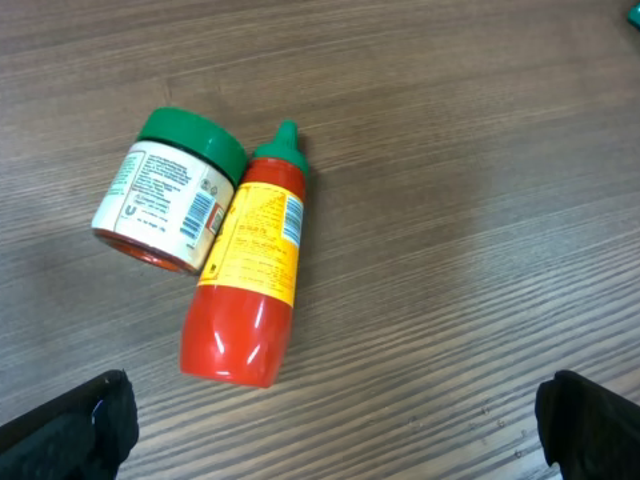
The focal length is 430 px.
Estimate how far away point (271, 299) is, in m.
0.246
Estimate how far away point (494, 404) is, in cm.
31.4
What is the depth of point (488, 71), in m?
0.387
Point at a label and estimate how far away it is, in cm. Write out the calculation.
Position in the image: (252, 264)
Edge pixels: (221, 231), (298, 249)
Size in pixels = √((298 - 221)² + (249 - 231)²) = 79 px
Actual size ≈ 4.7 cm
Distance from the camera = focal length × actual size / size in pixels = 430 × 4.7 / 79 = 25.6 cm
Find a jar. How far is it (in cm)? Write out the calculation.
Position in the image: (170, 195)
Edge pixels: (122, 166), (224, 211)
Size in pixels = √((224 - 122)² + (211 - 166)²) = 111 px
Actual size ≈ 6.1 cm
Distance from the camera = focal length × actual size / size in pixels = 430 × 6.1 / 111 = 23.6 cm
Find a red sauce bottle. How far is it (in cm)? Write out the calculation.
Position in the image: (238, 327)
Edge pixels: (216, 241), (296, 263)
Size in pixels = √((296 - 216)² + (263 - 241)²) = 83 px
Actual size ≈ 4.9 cm
Distance from the camera = focal length × actual size / size in pixels = 430 × 4.9 / 83 = 25.4 cm
